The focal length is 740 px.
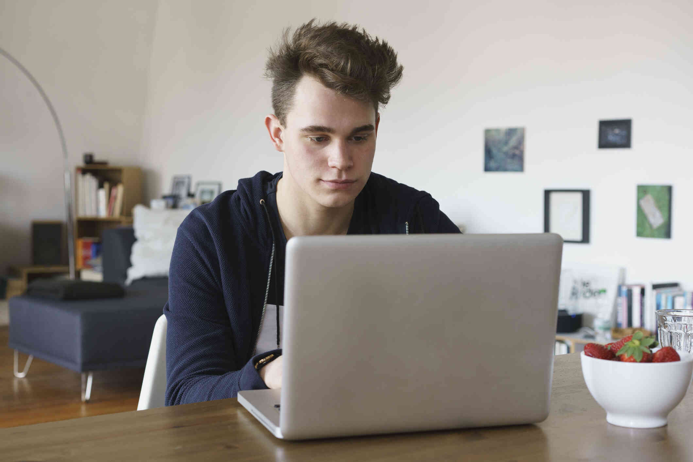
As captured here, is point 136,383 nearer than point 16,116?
Yes

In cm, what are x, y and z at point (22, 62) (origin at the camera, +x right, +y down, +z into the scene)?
(-254, -132, 576)

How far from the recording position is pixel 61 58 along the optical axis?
5.97 meters

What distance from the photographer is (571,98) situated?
3.48 meters

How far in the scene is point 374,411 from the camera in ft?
2.75

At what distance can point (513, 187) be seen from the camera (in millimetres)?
3721

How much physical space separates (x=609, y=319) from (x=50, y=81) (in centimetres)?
472

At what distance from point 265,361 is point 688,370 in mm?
539

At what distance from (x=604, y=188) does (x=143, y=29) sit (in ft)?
14.1

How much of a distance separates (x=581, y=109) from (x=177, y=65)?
11.9ft

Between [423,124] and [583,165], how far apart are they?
975 mm

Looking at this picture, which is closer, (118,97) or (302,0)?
(302,0)

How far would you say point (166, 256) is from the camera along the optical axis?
4.65 metres

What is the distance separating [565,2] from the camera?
11.4ft

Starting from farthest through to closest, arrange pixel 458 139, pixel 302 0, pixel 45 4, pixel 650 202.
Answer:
pixel 45 4, pixel 302 0, pixel 458 139, pixel 650 202

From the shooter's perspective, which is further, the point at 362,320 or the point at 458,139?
the point at 458,139

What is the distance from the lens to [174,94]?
6.05m

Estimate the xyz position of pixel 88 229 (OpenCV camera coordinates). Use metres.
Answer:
(-2.24, -0.01, 6.38)

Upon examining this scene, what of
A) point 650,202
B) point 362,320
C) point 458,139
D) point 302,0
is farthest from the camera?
point 302,0

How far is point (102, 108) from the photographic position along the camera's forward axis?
247 inches

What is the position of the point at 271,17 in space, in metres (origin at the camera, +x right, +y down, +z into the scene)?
(-0.52, -1.46, 5.04)

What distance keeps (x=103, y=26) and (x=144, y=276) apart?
251 cm

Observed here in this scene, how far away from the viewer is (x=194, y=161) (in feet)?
19.0
